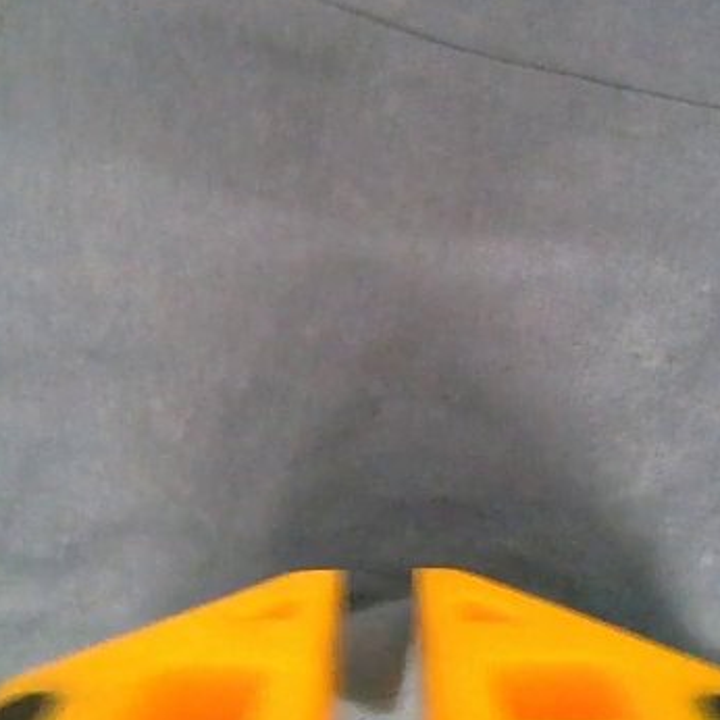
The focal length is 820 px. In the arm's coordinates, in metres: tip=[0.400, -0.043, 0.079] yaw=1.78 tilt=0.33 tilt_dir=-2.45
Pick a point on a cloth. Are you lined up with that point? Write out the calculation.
Cloth: pixel (506, 194)
Where the gripper would land: (428, 450)
Gap right in the image ~ 0.014 m
Gap up in the image ~ 0.047 m
Image right, in the arm's axes = (cos(yaw), sin(yaw)) = (cos(1.78), sin(1.78)) = (-0.208, 0.978)
Image up, in the arm's axes = (-sin(yaw), cos(yaw)) = (-0.978, -0.208)
Move = gap right * image right + gap up * image up = 0.014 * (-0.208, 0.978) + 0.047 * (-0.978, -0.208) = (-0.049, 0.004) m
Target = tip + move = (0.400, -0.043) + (-0.049, 0.004) = (0.351, -0.039) m
Length of the move = sqrt((-0.049)**2 + 0.004**2) = 0.049 m
Lined up (within 0.02 m)? 0.049 >= 0.02, so no
